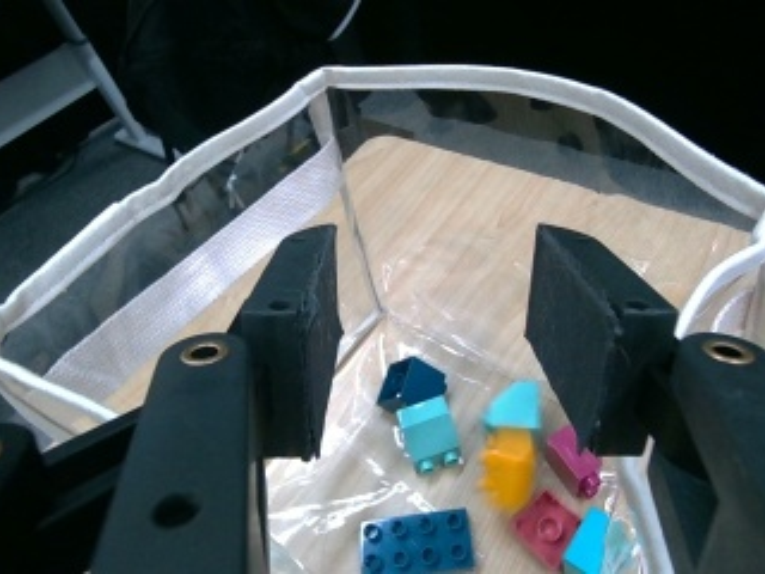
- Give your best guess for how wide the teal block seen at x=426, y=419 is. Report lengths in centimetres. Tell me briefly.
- About 3.2 centimeters.
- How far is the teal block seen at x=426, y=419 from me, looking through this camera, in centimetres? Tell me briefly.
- Approximately 31.6 centimeters.
